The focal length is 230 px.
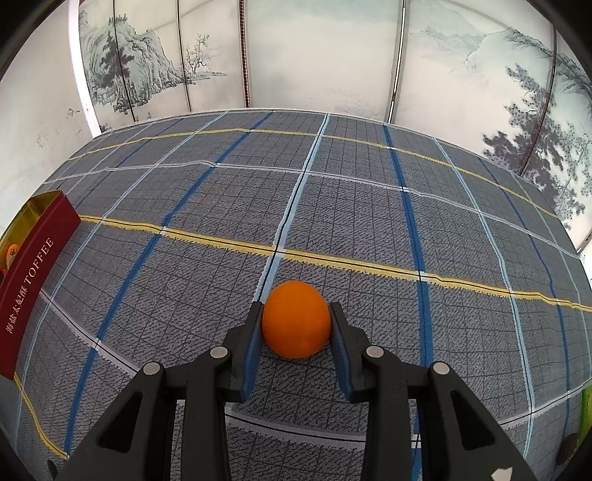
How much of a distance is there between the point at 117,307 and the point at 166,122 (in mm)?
456

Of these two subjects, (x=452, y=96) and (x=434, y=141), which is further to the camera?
(x=452, y=96)

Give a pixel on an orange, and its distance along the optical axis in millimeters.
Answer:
[296,319], 97 millimeters

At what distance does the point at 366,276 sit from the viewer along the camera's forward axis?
0.144m

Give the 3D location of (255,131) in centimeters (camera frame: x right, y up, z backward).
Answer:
(-5.8, 17.9, -30.5)

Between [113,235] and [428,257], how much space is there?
282mm

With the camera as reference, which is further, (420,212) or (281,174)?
(281,174)

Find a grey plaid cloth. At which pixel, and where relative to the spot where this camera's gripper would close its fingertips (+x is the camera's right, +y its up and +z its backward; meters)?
(370, 207), offset (0.066, 0.075, -0.061)

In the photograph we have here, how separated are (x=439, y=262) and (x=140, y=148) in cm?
46.2

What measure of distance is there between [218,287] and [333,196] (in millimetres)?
125

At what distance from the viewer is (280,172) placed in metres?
0.224

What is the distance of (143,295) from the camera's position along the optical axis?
0.435 feet

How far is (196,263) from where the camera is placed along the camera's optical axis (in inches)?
5.96

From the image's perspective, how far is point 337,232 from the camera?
16.9 cm

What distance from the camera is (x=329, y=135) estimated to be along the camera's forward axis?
0.963 feet

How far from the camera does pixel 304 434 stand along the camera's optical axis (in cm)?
8.4

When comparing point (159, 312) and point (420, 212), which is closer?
point (159, 312)

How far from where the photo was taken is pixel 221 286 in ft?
0.460

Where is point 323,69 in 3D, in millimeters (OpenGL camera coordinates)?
(92, 565, -538)
